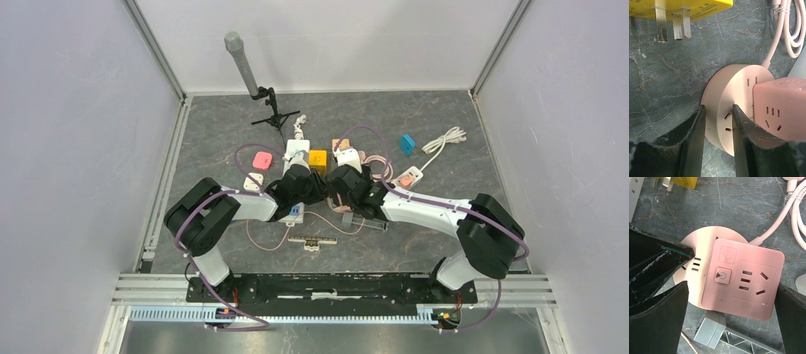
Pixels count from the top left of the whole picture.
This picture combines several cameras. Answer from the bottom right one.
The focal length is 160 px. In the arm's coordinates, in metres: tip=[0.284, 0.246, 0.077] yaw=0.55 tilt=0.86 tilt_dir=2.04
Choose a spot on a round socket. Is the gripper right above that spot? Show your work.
Round socket: pixel (705, 238)
Where the gripper would land: (730, 283)
Error right in the image ~ -0.025 m
Error up in the image ~ 0.048 m
Image right, in the arm's axes = (cos(yaw), sin(yaw)) = (cos(0.55), sin(0.55)) = (0.853, 0.523)
Image up, in the arm's axes = (-sin(yaw), cos(yaw)) = (-0.523, 0.853)
Move = error right * image right + error up * image up = -0.025 * (0.853, 0.523) + 0.048 * (-0.523, 0.853) = (-0.046, 0.028) m
Goal = tip + move = (0.284, 0.246) + (-0.046, 0.028) = (0.238, 0.274) m
Length of the move = sqrt((-0.046)**2 + 0.028**2) = 0.054 m
Lined up (within 0.02 m)? 0.054 >= 0.02, so no
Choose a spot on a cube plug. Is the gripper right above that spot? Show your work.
Cube plug: pixel (742, 278)
Where the gripper would land: (730, 283)
Error right in the image ~ 0.008 m
Error up in the image ~ 0.008 m
Image right, in the arm's axes = (cos(yaw), sin(yaw)) = (cos(0.55), sin(0.55)) = (0.853, 0.523)
Image up, in the arm's axes = (-sin(yaw), cos(yaw)) = (-0.523, 0.853)
Move = error right * image right + error up * image up = 0.008 * (0.853, 0.523) + 0.008 * (-0.523, 0.853) = (0.003, 0.011) m
Goal = tip + move = (0.284, 0.246) + (0.003, 0.011) = (0.287, 0.257) m
Length of the move = sqrt(0.003**2 + 0.011**2) = 0.011 m
Lined up (within 0.02 m)? 0.011 < 0.02, so yes
